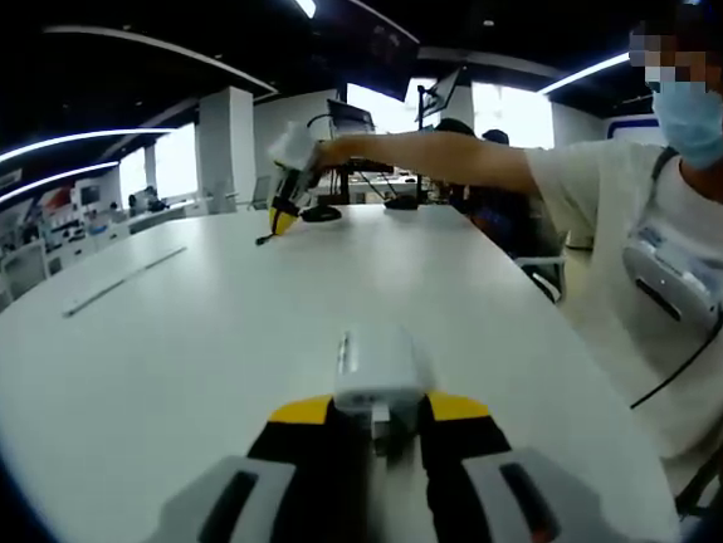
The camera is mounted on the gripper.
Checking the spot at pixel (208, 102) against the white charger adapter at (375, 366), the one with less depth is the white charger adapter at (375, 366).
The straight-line distance between the white charger adapter at (375, 366) and the spot at pixel (165, 147) is 7.1 meters.
In terms of distance to the camera, between the white table at (191, 348) and the spot at pixel (234, 189) the larger belongs to the spot at pixel (234, 189).
Of the spot at pixel (335, 216) and the spot at pixel (459, 348), the one sitting further away is the spot at pixel (335, 216).
As the crow flies, the spot at pixel (208, 102) to the white table at (191, 348) is 4.9 meters.
In this photo, of the spot at pixel (502, 126) and the spot at pixel (165, 147), the more distant one is the spot at pixel (165, 147).
The depth at the spot at pixel (472, 92) is 3.6 meters.
The spot at pixel (234, 189) and the spot at pixel (472, 92) sit about 4.4 meters from each other.
